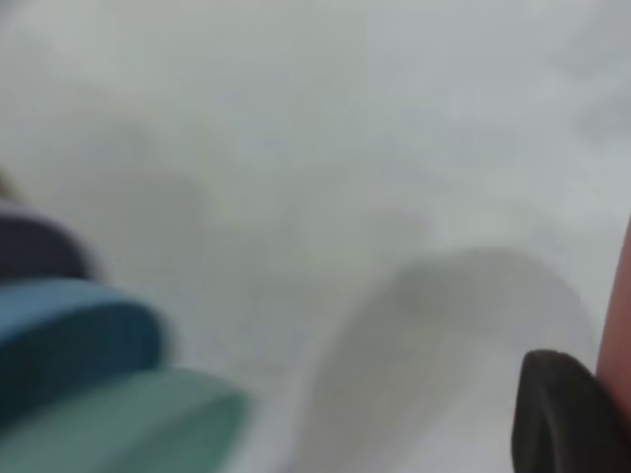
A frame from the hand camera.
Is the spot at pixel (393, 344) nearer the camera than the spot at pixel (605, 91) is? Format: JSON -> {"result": true}
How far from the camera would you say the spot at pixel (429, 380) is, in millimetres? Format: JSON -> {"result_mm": 377}
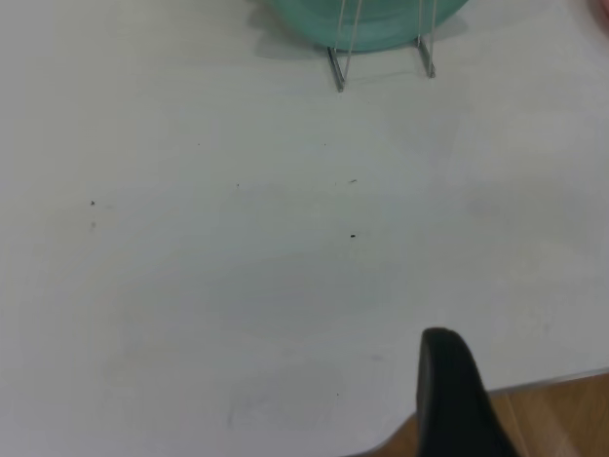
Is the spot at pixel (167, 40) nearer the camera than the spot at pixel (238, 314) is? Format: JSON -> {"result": false}
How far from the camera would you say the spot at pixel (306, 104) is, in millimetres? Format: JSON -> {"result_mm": 537}
